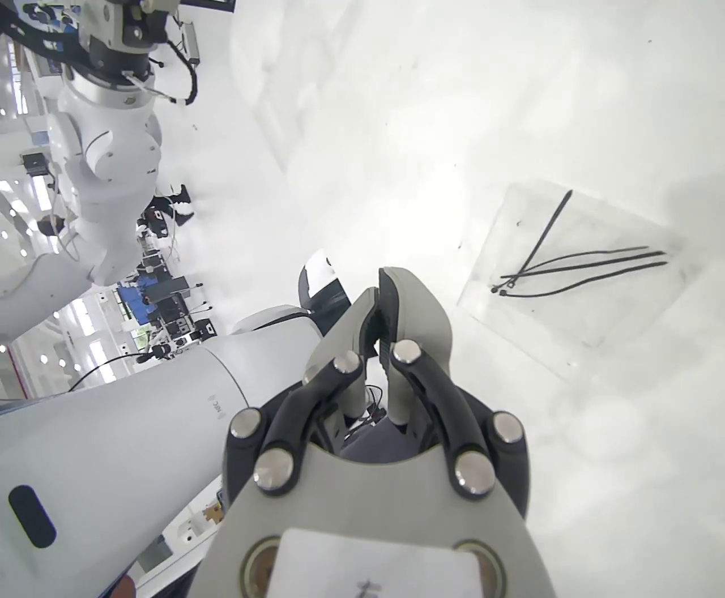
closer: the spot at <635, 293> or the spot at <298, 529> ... spot at <298, 529>
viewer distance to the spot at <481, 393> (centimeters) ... 25.8
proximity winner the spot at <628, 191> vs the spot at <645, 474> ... spot at <628, 191>
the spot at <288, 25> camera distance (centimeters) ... 27.5
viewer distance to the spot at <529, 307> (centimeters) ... 19.8
